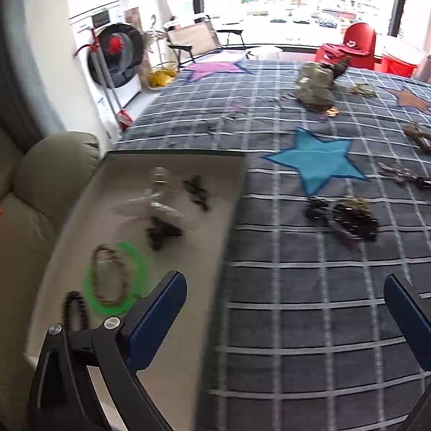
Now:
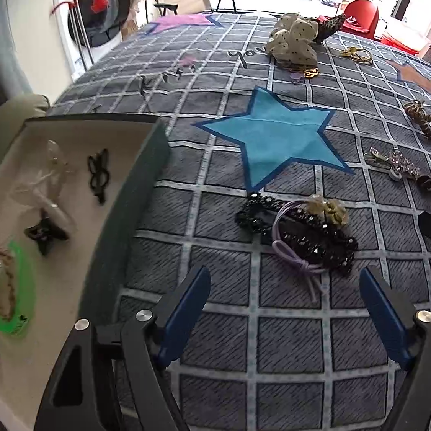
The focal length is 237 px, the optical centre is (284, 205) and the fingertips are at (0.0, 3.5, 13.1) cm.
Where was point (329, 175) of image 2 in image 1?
[355, 184]
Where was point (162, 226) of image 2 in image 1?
[256, 221]
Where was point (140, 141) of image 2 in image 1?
[236, 169]
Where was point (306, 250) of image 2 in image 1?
[349, 227]
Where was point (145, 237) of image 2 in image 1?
[245, 229]
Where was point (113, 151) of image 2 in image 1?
[205, 176]
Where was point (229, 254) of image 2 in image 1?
[303, 233]
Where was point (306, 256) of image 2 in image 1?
[350, 230]
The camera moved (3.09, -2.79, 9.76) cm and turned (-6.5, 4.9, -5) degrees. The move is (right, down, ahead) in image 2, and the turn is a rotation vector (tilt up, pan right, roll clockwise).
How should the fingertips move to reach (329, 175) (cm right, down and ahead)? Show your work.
Same point in image 1: (355, 184)
Lens distortion: too large to triangulate
Estimated depth: about 18.1 cm
Right of the camera = (x - centre x) * depth / focal length = (329 - 284) * 18.1 / 237 = 3.4 cm
Down from the camera = (y - centre y) * depth / focal length = (175 - 205) * 18.1 / 237 = -2.3 cm
From the fingertips = (right, down, depth) - fingertips = (3.4, -2.3, 18.1) - (0.0, 3.5, 13.1) = (3.4, -5.8, 5.0) cm
Between the fingers? no
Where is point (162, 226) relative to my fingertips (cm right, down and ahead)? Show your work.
Same point in image 1: (256, 221)
Lens distortion: too large to triangulate
Estimated depth: about 14.0 cm
Right of the camera: about -7.9 cm
Down from the camera: about 1.4 cm
From the fingertips = (right, down, depth) - fingertips = (-7.9, 1.4, 14.0) - (0.0, 3.5, 13.1) = (-7.9, -2.1, 0.9) cm
Between the fingers? no
